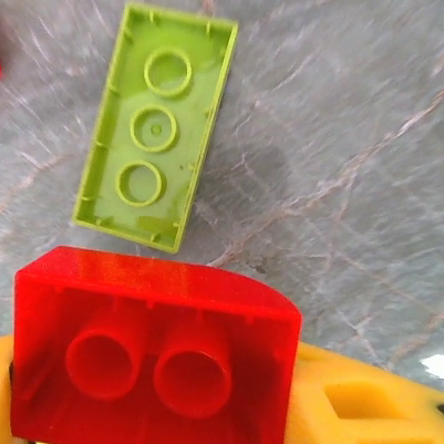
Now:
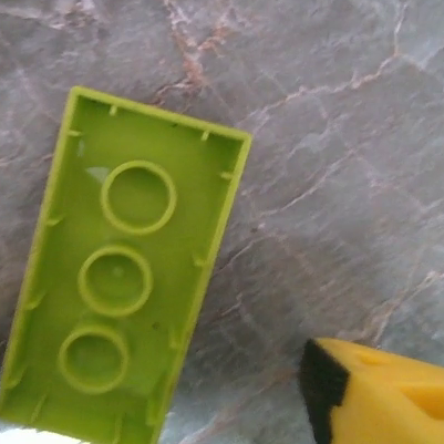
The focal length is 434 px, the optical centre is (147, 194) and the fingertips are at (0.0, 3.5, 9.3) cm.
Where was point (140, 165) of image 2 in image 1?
[168, 50]
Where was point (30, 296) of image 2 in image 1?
[98, 138]
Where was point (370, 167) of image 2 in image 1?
[334, 58]
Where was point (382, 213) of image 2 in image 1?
[346, 90]
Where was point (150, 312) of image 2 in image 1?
[177, 154]
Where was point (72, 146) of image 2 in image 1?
[126, 41]
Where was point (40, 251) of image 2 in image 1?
[105, 106]
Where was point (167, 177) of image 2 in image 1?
[185, 57]
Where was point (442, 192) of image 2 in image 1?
[391, 73]
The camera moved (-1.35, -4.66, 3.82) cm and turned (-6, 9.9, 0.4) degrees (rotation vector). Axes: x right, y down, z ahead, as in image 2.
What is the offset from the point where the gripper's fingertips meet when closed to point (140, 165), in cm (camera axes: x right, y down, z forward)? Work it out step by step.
Match in image 1: (168, 50)
Lens distortion: small
With the camera's turn undone = (168, 50) rotated by (6, -9.9, -0.4) degrees = (91, -4)
Disparity in y = -4 - 165 = -169 px
Pixels from centre = -4 - 194 = -198 px
Depth = (focal length * move down - pixels from centre * move ahead) / disparity = (434 * (-4.66) - (-198) * 3.82) / (-169) = (-2022.44 - (-756.36)) / (-169) = -1266.08 / (-169) = 7.5 cm
Right of the camera = (x - centre x) * depth / focal length = (140 - 147) * 7.5 / 434 = -0.1 cm
Down from the camera = (y - centre y) * depth / focal length = (165 - 194) * 7.5 / 434 = -0.5 cm
From the fingertips = (right, down, depth) - fingertips = (-0.1, -0.5, 7.5) - (0.0, 3.5, 9.3) = (-0.1, -4.0, -1.8) cm
Between the fingers? no
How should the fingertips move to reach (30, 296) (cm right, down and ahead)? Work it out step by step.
Match in image 1: (98, 138)
Lens distortion: small
With the camera's turn undone = (98, 138) rotated by (6, -9.9, -0.4) degrees = (17, 89)
Disparity in y = 89 - 296 = -207 px
Pixels from centre = 89 - 194 = -105 px
Depth = (focal length * move down - pixels from centre * move ahead) / disparity = (434 * (-4.66) - (-105) * 3.82) / (-207) = (-2022.44 - (-401.1)) / (-207) = -1621.34 / (-207) = 7.8 cm
Right of the camera = (x - centre x) * depth / focal length = (30 - 147) * 7.8 / 434 = -2.1 cm
Down from the camera = (y - centre y) * depth / focal length = (296 - 194) * 7.8 / 434 = 1.8 cm
From the fingertips = (right, down, depth) - fingertips = (-2.1, 1.8, 7.8) - (0.0, 3.5, 9.3) = (-2.1, -1.7, -1.5) cm
Between the fingers? no
